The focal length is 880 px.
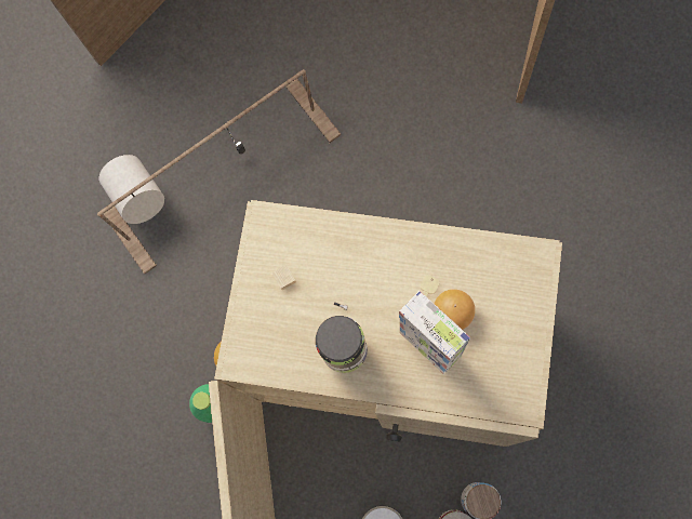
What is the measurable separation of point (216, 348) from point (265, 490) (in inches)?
11.32

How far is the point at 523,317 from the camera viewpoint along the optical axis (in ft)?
4.320

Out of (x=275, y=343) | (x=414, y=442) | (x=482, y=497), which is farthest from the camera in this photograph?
(x=414, y=442)

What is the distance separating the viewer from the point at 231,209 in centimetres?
183.8

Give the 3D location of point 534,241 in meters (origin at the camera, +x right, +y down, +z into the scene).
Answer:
(0.289, -0.027, 1.343)

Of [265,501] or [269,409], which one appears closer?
[265,501]

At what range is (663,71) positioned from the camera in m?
1.849

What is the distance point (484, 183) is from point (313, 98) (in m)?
0.407

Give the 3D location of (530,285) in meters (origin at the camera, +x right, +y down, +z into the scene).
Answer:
(0.279, 0.040, 1.327)

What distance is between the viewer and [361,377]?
1.311 meters

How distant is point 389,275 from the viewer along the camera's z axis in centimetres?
134.5

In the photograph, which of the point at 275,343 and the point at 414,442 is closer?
the point at 275,343

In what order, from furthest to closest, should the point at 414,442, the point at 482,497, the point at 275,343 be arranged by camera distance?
1. the point at 414,442
2. the point at 482,497
3. the point at 275,343

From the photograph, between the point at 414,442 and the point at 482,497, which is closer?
the point at 482,497

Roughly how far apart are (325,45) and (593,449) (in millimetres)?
1005

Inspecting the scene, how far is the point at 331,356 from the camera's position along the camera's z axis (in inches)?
47.17

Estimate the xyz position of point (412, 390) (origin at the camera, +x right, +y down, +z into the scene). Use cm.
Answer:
(9.9, 19.5, 130.2)

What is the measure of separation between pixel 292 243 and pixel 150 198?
18.26 inches

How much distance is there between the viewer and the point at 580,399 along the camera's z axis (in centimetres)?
170.0

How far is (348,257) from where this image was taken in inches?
53.39

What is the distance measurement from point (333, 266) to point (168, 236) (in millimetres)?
597

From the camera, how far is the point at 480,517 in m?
1.542

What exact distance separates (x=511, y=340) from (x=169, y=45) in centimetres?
107.2
